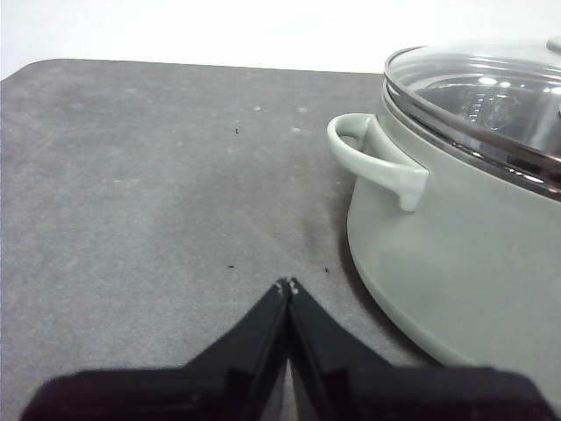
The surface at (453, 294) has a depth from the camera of 20.3 centimetres.
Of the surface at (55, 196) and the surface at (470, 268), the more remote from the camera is the surface at (55, 196).
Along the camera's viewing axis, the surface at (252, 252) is 32.0 centimetres out.
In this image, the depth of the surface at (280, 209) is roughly 37.1 centimetres.
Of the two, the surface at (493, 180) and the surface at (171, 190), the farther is the surface at (171, 190).
